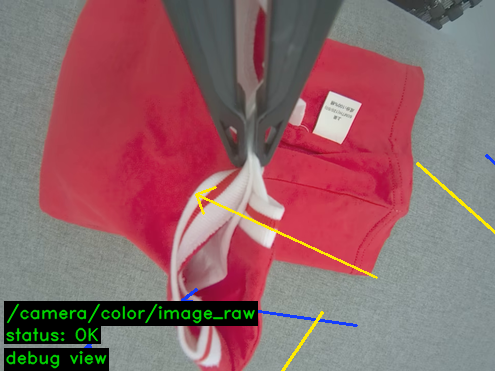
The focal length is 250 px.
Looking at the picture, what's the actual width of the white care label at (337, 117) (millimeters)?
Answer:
~25mm
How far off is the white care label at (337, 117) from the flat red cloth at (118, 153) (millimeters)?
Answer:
~152mm
